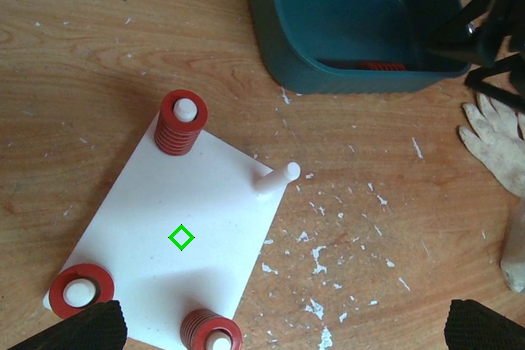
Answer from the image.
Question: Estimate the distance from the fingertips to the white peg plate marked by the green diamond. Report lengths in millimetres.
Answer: 171 mm.

